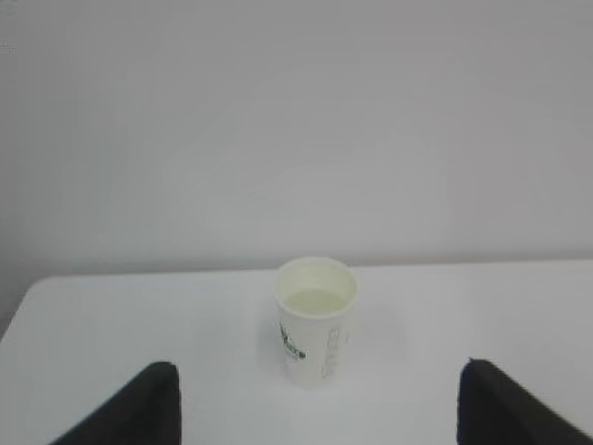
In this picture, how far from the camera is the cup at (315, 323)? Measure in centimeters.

Roughly 50.5 cm from the viewpoint.

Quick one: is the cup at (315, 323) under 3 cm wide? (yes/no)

no

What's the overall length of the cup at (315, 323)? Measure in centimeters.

12.9 cm or so.

